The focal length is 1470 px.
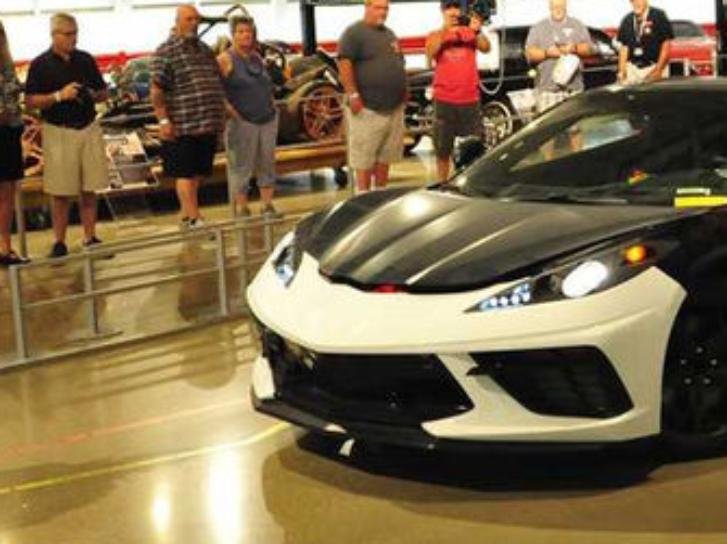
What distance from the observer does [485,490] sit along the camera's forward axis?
188 inches

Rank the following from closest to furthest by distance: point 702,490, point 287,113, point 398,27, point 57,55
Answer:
point 702,490
point 57,55
point 287,113
point 398,27

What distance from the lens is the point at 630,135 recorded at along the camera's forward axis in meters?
5.69

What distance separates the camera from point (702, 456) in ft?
16.3

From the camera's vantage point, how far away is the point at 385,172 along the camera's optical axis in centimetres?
1012

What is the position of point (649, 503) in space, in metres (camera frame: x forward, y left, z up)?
(4.58, -0.89, -0.72)

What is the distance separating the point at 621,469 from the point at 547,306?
0.72m

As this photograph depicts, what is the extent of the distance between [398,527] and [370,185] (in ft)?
18.5

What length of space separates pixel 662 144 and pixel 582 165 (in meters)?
0.32

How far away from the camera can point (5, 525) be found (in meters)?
4.84

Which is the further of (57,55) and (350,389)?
(57,55)

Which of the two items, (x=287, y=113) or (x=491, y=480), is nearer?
(x=491, y=480)

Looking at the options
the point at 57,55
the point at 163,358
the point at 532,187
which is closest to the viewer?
the point at 532,187

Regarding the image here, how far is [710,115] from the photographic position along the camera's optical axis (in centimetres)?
560

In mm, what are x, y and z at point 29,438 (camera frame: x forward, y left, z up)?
(5853, 1296, -647)

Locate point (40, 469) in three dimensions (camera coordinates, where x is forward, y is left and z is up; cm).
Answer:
(543, 116, -71)

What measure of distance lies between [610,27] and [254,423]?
901 inches

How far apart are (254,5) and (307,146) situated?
45.2 feet

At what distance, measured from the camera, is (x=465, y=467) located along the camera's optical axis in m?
5.00

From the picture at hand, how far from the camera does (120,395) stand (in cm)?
646

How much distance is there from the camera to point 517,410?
456 centimetres

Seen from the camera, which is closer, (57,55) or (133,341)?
(133,341)

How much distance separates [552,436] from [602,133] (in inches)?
65.3
